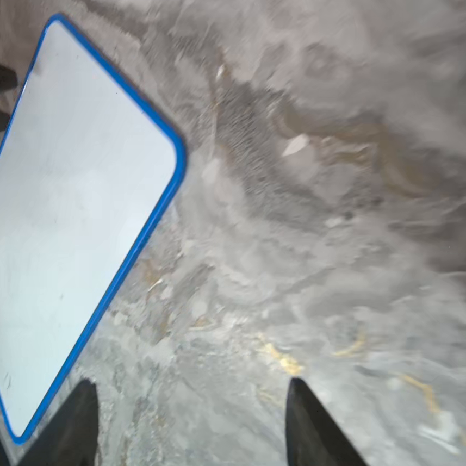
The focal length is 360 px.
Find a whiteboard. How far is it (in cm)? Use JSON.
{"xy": [89, 168], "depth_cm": 28.2}
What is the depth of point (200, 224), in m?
0.21
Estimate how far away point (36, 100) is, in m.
0.34
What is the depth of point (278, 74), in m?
0.19
